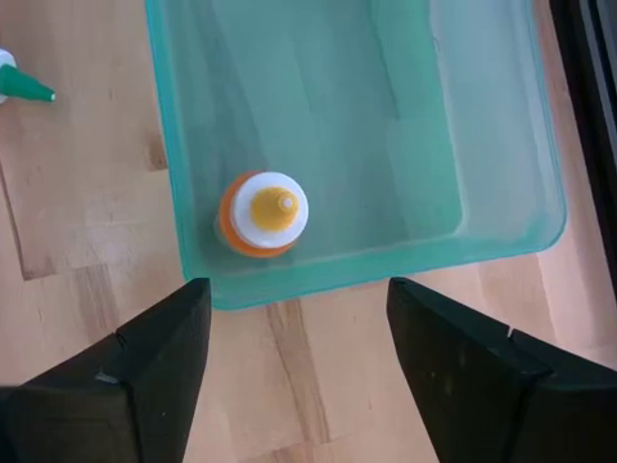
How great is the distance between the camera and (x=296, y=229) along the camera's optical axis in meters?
0.147

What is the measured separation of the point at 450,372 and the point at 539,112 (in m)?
0.266

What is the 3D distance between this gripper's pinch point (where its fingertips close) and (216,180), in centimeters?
14.6

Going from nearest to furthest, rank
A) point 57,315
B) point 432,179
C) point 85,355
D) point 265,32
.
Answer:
point 85,355, point 57,315, point 265,32, point 432,179

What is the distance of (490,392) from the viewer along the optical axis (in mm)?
72

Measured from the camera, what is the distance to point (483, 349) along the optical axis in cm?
7.3

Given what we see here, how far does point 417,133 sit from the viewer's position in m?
0.269

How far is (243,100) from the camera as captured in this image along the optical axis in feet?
0.793

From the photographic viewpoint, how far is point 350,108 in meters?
0.258

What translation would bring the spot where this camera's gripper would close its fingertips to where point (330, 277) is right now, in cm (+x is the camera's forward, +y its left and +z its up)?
(14.2, -1.2, -0.9)

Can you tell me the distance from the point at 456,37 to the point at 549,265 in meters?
0.161

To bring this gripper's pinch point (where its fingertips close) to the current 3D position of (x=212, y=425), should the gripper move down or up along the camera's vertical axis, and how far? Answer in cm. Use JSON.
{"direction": "down", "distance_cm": 9.0}

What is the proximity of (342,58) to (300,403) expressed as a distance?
0.683 feet

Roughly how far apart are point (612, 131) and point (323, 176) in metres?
0.190

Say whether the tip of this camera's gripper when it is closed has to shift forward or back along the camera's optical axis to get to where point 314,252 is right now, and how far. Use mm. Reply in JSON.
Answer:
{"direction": "forward", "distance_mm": 139}

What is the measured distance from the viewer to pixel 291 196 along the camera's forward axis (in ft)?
0.470

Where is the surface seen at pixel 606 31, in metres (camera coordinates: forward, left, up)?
(0.286, -0.191, 0.129)

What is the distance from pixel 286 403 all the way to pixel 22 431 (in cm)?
22.5

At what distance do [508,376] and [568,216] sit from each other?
0.271 meters

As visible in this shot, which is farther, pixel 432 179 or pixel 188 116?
pixel 432 179

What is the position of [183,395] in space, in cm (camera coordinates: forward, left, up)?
(7.7, 2.4, -3.1)

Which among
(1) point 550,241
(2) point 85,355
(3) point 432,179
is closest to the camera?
(2) point 85,355

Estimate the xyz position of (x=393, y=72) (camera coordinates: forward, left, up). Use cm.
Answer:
(26.7, -5.3, 9.9)

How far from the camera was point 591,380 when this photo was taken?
6.4 centimetres

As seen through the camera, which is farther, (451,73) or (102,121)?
(451,73)

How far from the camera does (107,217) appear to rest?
22.0cm
